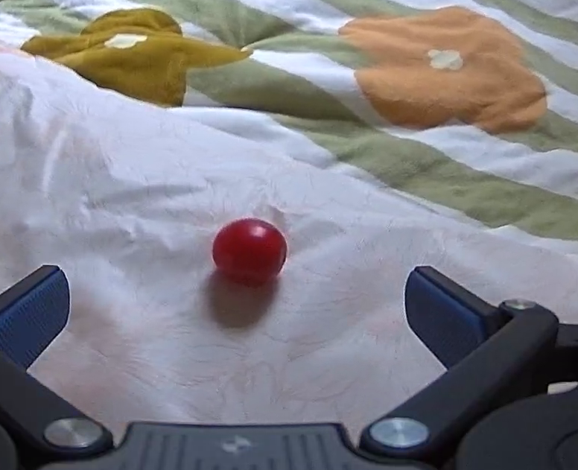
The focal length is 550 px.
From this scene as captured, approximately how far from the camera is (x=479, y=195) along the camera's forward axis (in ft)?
1.822

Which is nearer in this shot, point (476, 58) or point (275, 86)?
point (275, 86)

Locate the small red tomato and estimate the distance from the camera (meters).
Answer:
(249, 250), 0.244 meters

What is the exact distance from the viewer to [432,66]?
660 mm

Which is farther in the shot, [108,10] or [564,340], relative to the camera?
[108,10]

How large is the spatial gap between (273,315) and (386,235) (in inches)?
2.89

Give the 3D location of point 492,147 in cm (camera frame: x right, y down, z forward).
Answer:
(23.4, -9.2, 60.0)

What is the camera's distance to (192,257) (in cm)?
26.2

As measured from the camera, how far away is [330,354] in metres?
0.238

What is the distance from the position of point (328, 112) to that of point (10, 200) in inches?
16.10

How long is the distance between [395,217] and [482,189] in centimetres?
30.8

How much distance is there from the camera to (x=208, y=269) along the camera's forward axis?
10.23 inches

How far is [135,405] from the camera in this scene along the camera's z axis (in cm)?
21.5

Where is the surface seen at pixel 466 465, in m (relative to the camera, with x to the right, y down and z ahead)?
(0.019, 0.025, 0.054)

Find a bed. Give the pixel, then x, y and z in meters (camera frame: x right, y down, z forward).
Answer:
(377, 71), at (0.109, -0.195, 0.645)

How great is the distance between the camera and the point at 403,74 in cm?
64.8

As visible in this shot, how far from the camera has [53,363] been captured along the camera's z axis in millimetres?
220

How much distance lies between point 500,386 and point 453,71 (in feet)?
2.141

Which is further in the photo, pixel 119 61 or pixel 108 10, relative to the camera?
pixel 108 10
